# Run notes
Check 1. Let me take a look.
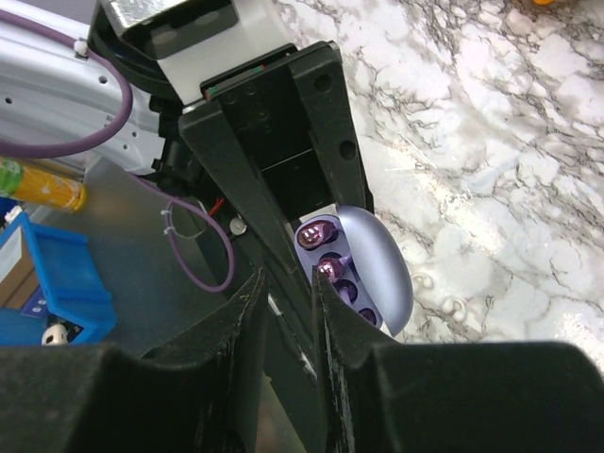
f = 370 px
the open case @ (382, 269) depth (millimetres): 151
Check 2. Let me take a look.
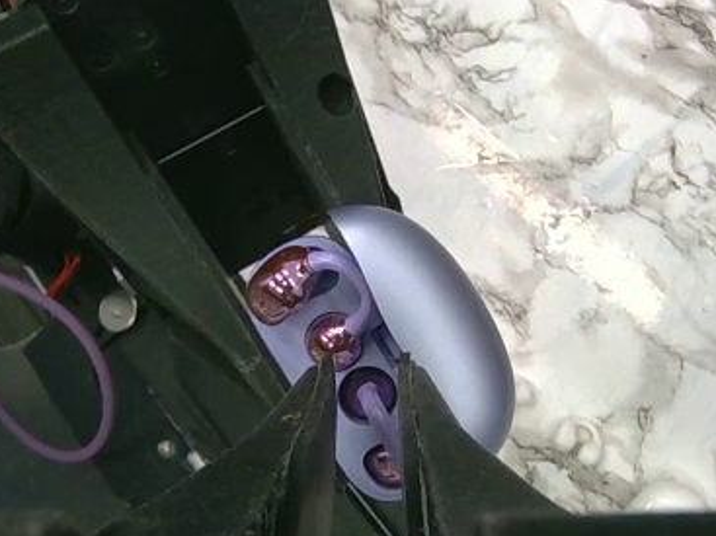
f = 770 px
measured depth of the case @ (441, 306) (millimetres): 153
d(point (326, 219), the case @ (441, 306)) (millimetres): 35
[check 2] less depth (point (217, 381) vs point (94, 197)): point (94, 197)
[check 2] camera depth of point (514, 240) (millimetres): 451
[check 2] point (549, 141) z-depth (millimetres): 457
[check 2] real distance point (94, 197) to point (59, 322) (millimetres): 422
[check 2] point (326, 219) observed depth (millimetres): 170
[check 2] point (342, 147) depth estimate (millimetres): 173
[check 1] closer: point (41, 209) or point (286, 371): point (286, 371)
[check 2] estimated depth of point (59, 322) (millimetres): 551
